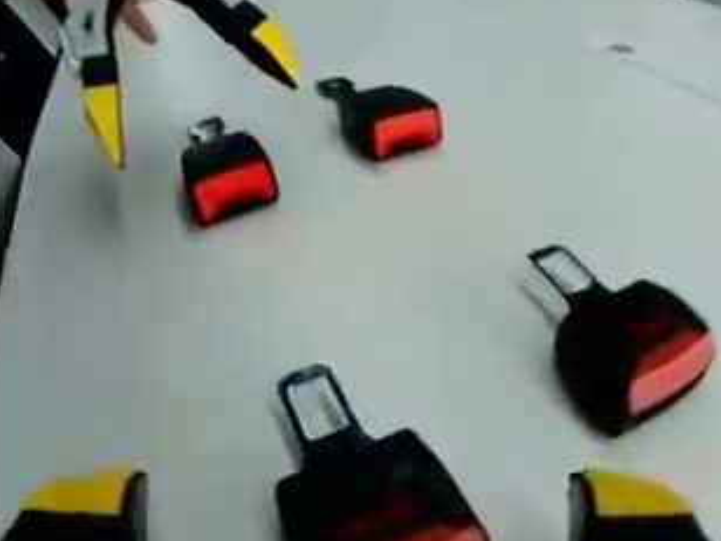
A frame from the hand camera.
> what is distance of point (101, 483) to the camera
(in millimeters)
91 mm
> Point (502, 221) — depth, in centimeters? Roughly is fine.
24 cm
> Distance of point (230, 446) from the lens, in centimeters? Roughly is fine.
16 cm
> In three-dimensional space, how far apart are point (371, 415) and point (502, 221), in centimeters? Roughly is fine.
13 cm
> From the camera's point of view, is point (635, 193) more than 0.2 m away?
yes
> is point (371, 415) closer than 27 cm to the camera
yes
